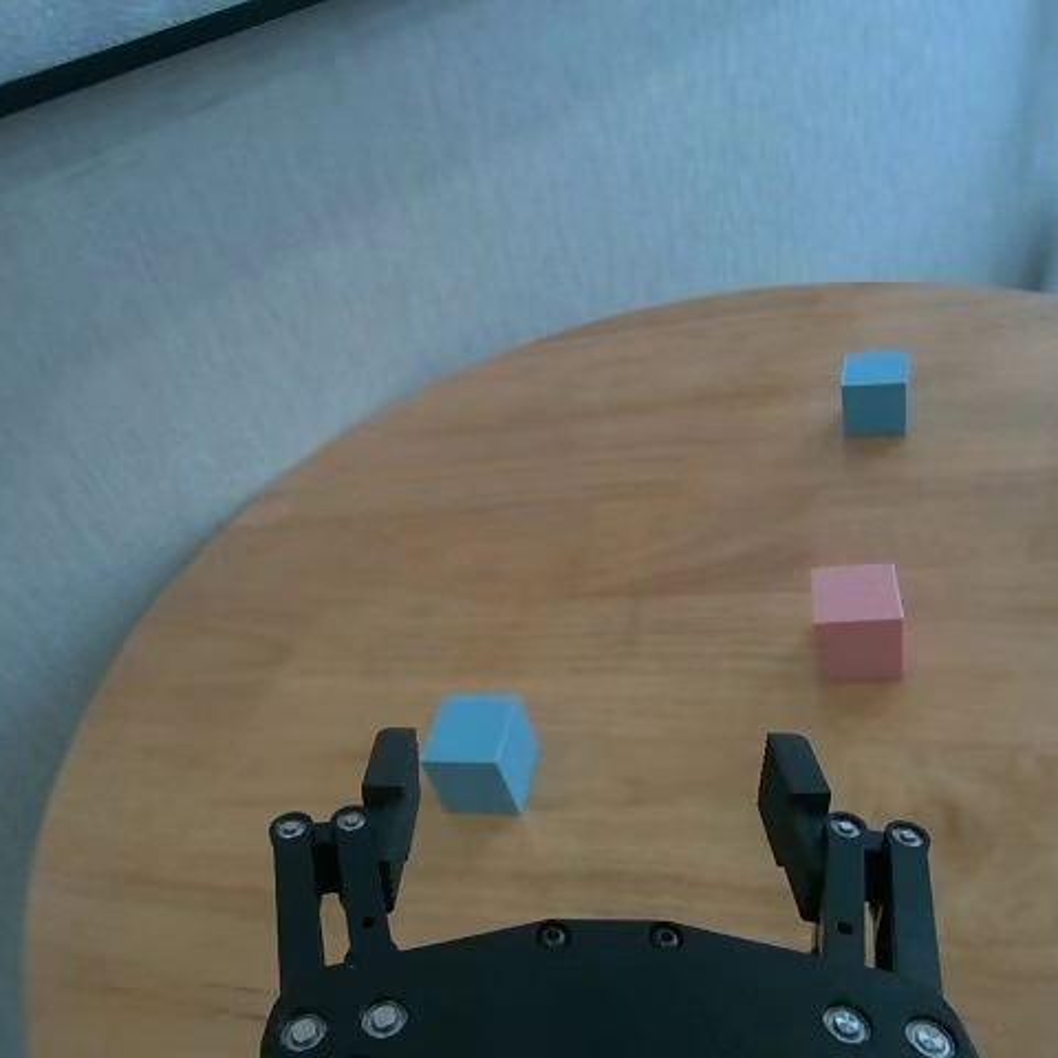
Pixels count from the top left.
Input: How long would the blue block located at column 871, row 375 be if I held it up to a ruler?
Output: 42 millimetres.
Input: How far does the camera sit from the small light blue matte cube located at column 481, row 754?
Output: 295 millimetres.
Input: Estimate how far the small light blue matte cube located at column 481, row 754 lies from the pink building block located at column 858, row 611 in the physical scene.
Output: 140 millimetres.
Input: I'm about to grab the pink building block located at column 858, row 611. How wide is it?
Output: 29 millimetres.
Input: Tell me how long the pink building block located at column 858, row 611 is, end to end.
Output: 42 millimetres.
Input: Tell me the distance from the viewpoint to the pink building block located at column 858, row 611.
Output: 302 millimetres.
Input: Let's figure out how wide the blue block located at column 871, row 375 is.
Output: 29 millimetres.
